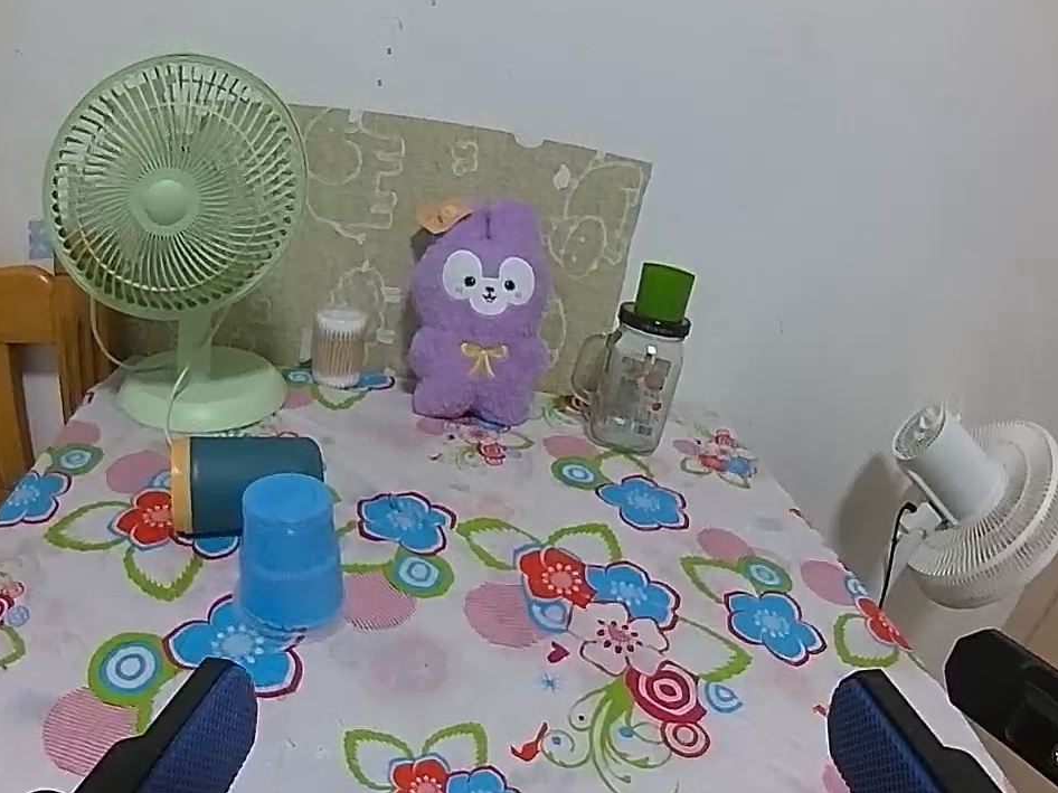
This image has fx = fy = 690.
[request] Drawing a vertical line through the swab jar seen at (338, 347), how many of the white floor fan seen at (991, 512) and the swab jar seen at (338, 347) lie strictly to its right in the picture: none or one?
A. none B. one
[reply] B. one
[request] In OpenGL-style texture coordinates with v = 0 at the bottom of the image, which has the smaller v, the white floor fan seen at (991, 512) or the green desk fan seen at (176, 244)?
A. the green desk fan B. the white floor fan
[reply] B. the white floor fan
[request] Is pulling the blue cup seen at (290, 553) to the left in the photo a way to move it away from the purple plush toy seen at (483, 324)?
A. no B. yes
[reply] B. yes
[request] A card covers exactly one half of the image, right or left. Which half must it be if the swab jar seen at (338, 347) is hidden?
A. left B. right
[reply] A. left
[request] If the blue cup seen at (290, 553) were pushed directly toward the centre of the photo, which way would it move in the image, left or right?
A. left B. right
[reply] B. right
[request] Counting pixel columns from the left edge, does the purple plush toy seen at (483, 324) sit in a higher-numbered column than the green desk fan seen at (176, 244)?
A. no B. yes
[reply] B. yes
